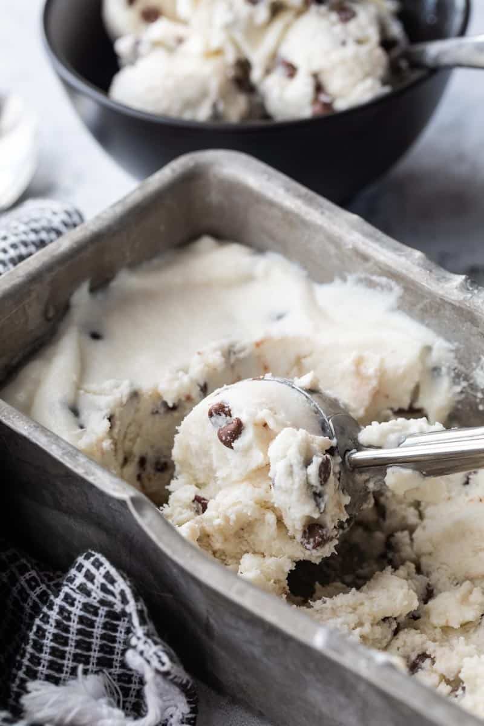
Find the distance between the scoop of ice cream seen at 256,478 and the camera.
418 mm

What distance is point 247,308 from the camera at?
481 mm

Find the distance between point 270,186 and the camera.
483 mm

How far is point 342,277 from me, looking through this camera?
478 mm

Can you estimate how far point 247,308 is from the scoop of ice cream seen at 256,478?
83 mm

